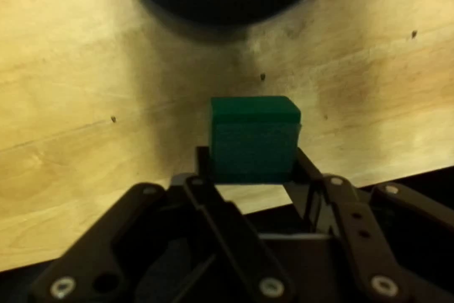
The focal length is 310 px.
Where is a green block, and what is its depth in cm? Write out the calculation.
Location: (255, 121)
Edge pixels: (209, 139), (297, 139)
Size in pixels = 297 - 209 = 88 px
Physical size ≈ 4.1 cm
Depth = focal length × physical size / size in pixels = 310 × 4.1 / 88 = 14.4 cm
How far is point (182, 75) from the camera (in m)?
0.283
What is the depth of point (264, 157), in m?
0.149
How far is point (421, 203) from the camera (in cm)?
11.2
